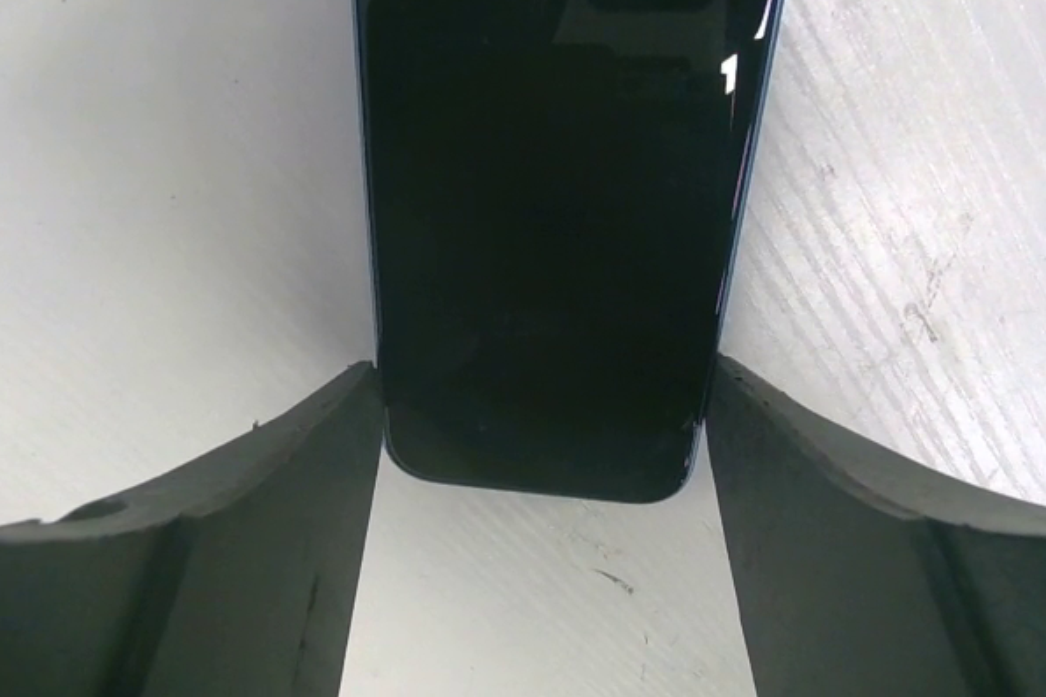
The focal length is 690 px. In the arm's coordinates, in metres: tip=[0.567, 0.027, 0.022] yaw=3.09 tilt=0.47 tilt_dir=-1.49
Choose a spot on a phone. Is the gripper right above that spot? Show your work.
Phone: at (565, 55)
Where the gripper would land: (543, 369)
Error right in the image ≈ 0.006 m
Error up in the image ≈ 0.065 m
Image right, in the arm's axes = (cos(yaw), sin(yaw)) = (cos(3.09), sin(3.09)) = (-0.999, 0.052)
Image up, in the arm's axes = (-sin(yaw), cos(yaw)) = (-0.052, -0.999)
Move = error right * image right + error up * image up = 0.006 * (-0.999, 0.052) + 0.065 * (-0.052, -0.999) = (-0.009, -0.065) m
Target = tip + move = (0.567, 0.027) + (-0.009, -0.065) = (0.558, -0.038) m
Distance to move = sqrt((-0.009)^2 + (-0.065)^2) = 0.066 m
Lined up (within 0.02 m)? 0.066 >= 0.02, so no
